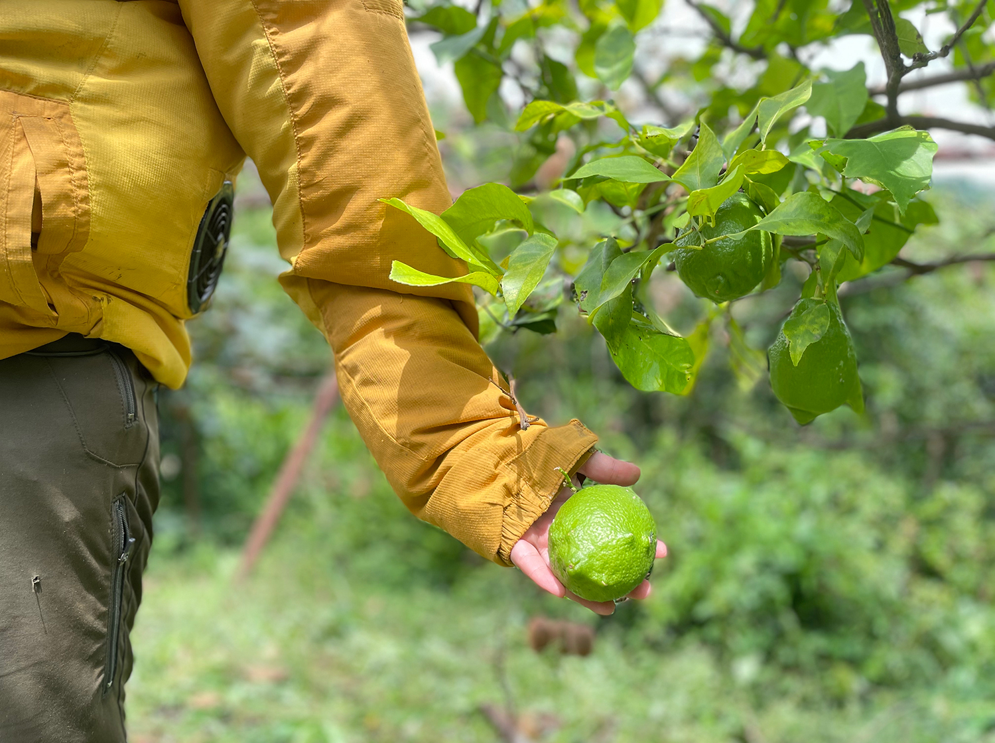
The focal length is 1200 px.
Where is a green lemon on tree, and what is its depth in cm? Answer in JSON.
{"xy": [816, 369], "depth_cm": 78.6}
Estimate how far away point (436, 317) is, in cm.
81.9
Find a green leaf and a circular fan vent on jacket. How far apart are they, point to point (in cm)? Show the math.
Green leaf: at (447, 237), depth ≈ 75.1 cm
Circular fan vent on jacket: at (210, 248), depth ≈ 92.8 cm
Gap in the image plane ≈ 19.2 cm
Depth gap = 92.8 − 75.1 = 17.7 cm
Distance = √(gap in the image plane² + depth gap²) = √(19.2² + 17.7²) = 26.1 cm
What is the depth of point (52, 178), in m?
0.78
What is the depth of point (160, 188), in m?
0.83
